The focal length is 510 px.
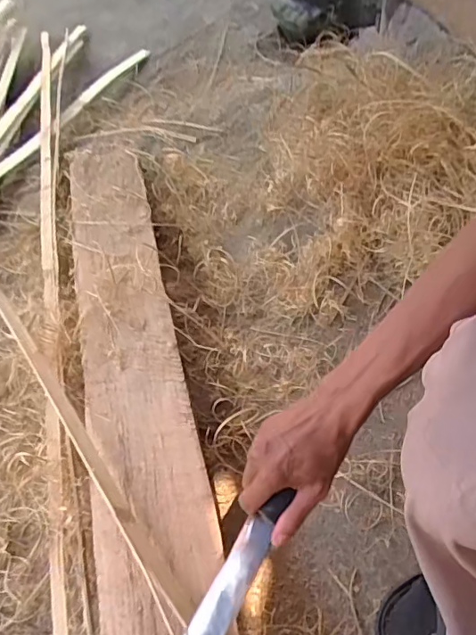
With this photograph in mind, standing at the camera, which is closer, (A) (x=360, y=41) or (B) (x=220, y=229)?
(B) (x=220, y=229)

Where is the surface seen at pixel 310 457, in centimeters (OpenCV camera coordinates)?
(6.6, 12.7, 43.7)

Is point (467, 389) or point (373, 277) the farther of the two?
point (373, 277)

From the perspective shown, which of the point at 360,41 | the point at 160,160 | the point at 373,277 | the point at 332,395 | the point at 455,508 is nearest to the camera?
the point at 455,508

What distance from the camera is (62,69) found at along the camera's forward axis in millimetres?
1402

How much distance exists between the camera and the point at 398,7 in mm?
1157

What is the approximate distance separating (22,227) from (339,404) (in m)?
0.746

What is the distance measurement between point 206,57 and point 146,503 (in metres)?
1.185

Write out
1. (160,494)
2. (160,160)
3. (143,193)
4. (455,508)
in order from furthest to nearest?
(160,160), (143,193), (160,494), (455,508)

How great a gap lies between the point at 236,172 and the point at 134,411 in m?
0.587

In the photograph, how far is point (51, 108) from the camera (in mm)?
1246

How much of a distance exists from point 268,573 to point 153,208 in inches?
25.56

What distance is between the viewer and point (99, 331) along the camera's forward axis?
2.412 ft

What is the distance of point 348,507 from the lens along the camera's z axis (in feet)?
1.954

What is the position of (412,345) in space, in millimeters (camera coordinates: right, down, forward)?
(147, 26, 414)

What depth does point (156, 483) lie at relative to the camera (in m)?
0.565

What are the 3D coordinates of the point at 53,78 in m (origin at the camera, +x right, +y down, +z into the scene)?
(-0.387, -0.503, 1.361)

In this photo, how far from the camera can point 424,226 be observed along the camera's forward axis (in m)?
0.809

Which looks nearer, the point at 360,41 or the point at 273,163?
the point at 273,163

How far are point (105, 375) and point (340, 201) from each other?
1.511ft

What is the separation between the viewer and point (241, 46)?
1482 millimetres

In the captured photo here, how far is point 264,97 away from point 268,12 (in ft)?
1.195

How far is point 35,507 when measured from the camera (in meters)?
0.610
